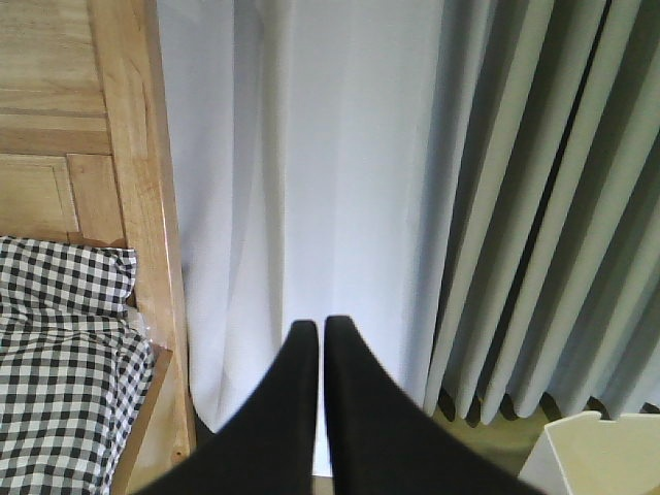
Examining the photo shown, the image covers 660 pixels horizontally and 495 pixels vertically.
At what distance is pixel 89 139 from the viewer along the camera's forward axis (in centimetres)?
68.9

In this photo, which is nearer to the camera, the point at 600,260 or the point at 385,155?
the point at 385,155

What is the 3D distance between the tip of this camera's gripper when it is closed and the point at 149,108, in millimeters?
617

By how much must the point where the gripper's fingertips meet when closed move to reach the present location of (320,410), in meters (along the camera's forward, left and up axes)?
(0.592, 0.000, -0.227)

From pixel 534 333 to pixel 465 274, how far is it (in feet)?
0.882

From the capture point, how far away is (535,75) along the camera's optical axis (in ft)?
2.938

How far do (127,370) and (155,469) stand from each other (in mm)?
194

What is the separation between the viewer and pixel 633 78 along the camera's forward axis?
0.877 meters

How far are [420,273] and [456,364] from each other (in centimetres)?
33.0

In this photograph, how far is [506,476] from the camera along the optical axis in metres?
0.061

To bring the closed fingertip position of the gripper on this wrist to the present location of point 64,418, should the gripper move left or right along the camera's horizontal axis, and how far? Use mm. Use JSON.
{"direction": "left", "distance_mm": 286}

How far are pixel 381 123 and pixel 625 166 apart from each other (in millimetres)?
476

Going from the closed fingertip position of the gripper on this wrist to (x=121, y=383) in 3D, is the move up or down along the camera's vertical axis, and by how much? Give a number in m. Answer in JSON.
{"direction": "down", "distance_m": 0.176}

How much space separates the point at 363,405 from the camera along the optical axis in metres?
0.080

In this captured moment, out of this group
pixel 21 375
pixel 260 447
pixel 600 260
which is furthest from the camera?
pixel 600 260

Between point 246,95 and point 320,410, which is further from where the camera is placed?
point 246,95

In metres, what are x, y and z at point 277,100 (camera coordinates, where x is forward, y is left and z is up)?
(0.726, 0.060, 0.178)

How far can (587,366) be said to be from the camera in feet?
3.834

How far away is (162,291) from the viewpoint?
79.8 centimetres

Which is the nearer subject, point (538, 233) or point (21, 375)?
point (21, 375)

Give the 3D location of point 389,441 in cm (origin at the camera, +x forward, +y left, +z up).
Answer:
(7.0, -0.9, -3.0)

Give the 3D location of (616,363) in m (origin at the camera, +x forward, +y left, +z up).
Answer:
(1.231, -0.707, -0.329)

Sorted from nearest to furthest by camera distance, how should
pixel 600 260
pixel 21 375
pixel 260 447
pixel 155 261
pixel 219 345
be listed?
pixel 260 447, pixel 21 375, pixel 155 261, pixel 219 345, pixel 600 260

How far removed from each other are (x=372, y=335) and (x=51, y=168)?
1.938ft

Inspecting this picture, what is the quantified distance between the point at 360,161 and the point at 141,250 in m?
0.362

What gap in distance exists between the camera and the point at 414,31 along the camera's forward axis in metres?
0.737

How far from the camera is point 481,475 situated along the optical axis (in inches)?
2.41
